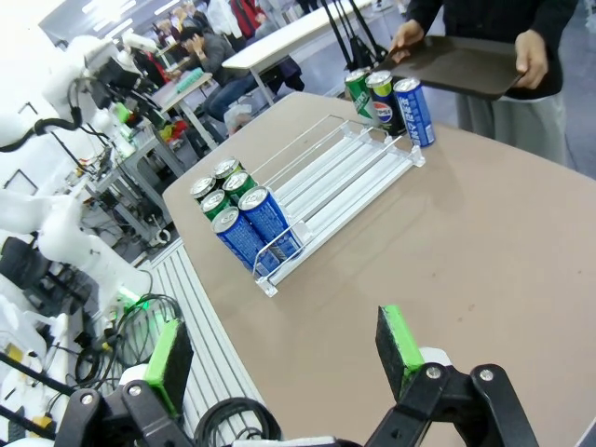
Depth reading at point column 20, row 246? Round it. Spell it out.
Two hundred thirty-three centimetres.
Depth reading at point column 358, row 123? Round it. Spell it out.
Eighty centimetres.
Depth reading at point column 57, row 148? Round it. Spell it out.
Two hundred sixteen centimetres.
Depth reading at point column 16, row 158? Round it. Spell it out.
One hundred ninety centimetres.
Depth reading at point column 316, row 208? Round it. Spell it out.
Sixty-four centimetres.
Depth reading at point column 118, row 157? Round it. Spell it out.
Two hundred twenty-four centimetres.
